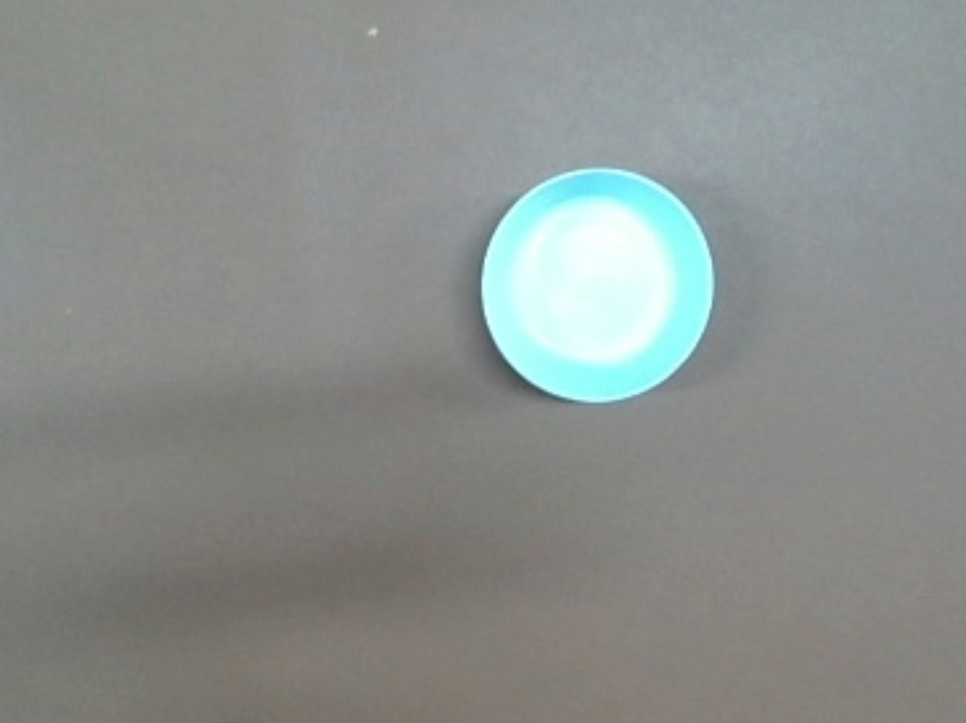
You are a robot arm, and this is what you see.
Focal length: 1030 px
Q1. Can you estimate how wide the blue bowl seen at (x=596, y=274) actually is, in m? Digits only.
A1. 0.125

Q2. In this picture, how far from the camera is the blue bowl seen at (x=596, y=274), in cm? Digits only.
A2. 57.2

